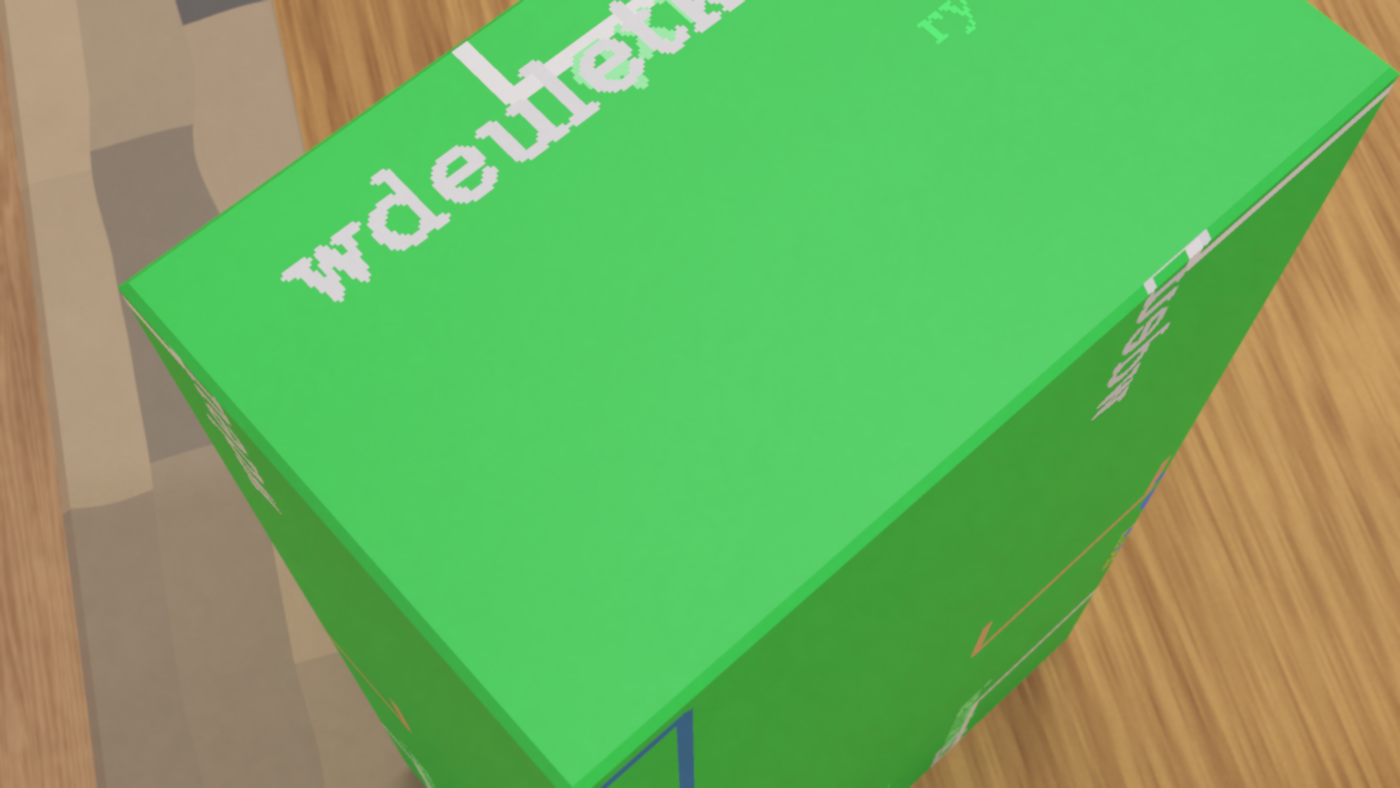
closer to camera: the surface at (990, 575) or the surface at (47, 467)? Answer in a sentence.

In the comparison between the surface at (990, 575) and the surface at (47, 467), the closer to the camera is the surface at (990, 575).

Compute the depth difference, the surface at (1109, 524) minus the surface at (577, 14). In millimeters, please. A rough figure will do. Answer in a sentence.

Taking the surface at (577, 14) as the reference, the surface at (1109, 524) is farther away by 75 mm.

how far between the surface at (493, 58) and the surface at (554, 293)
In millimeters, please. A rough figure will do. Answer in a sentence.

The surface at (554, 293) lies at a distance from the surface at (493, 58) of about 24 mm.

